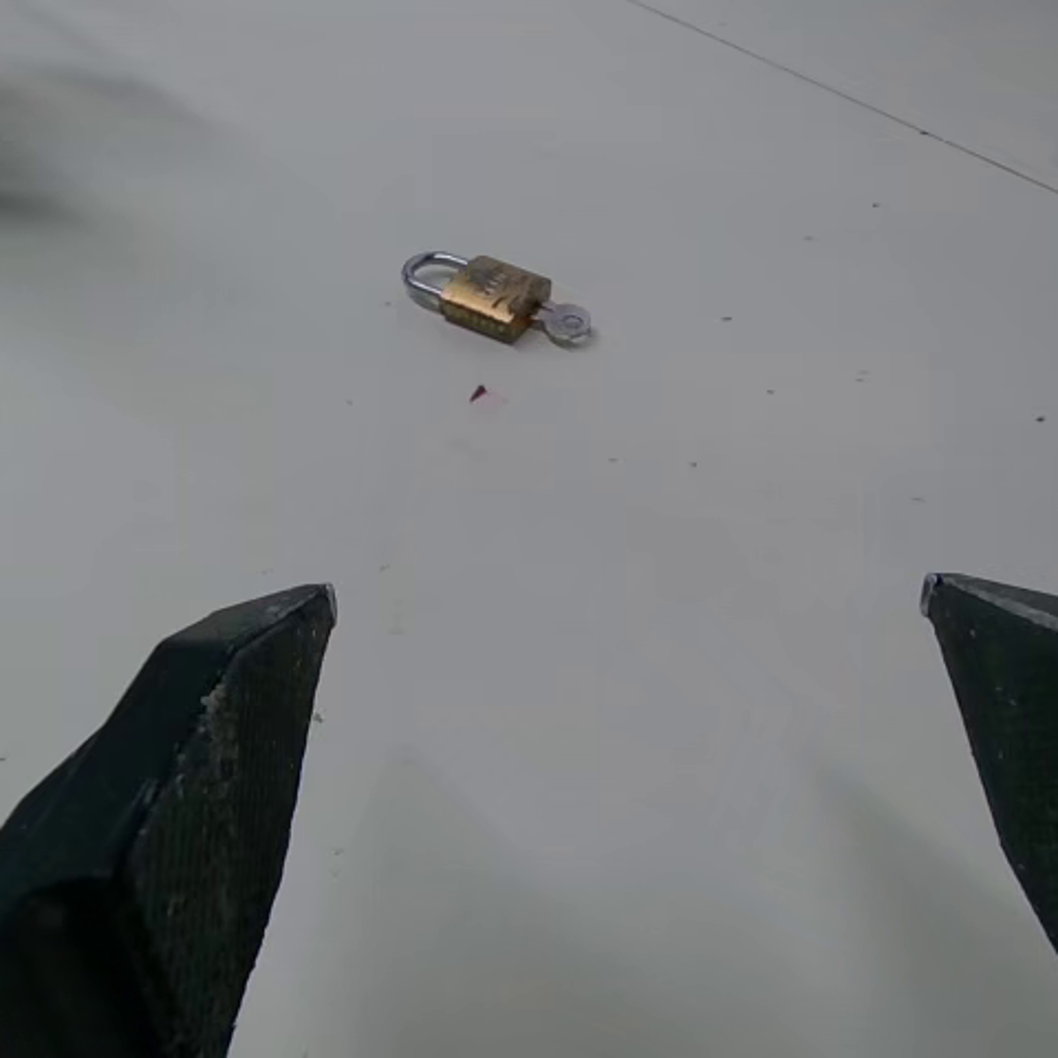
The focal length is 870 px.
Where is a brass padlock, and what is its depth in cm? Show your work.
Position in the image: (494, 298)
Endpoints: (404, 266), (588, 333)
Apparent size = sqrt((588 - 404)**2 + (333 - 266)**2) = 196 px
Actual size ~ 5.7 cm
Distance = focal length * actual size / apparent size = 870 * 5.7 / 196 = 25.3 cm
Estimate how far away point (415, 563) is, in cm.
18.6
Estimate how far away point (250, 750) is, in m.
0.076
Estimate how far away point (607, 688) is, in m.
0.166
